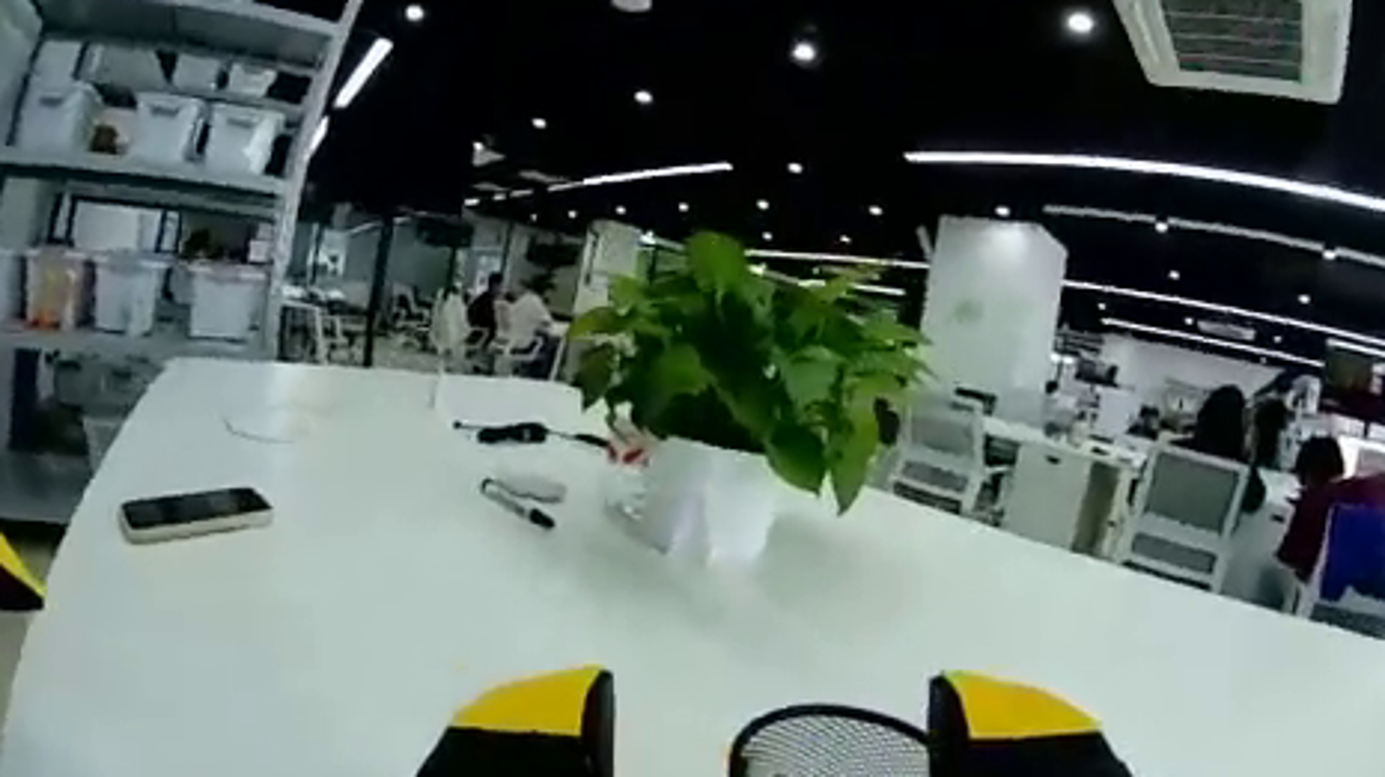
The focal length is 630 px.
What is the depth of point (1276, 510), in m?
1.99
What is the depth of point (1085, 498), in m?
2.87
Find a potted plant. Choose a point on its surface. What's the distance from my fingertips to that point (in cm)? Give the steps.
Where the fingertips would meet: pixel (802, 652), depth ~ 12.8 cm
Potted plant: pixel (752, 376), depth ~ 56.6 cm
Ahead = object depth - fingertip depth = 56.6 - 12.8 = 43.8 cm
Right of the fingertips ~ -0.9 cm
Down from the fingertips ~ -7.4 cm
Total distance = sqrt(ahead**2 + right**2 + down**2) = sqrt(43.8**2 + (-0.9)**2 + (-7.4)**2) = 44.4 cm
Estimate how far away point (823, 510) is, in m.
0.93
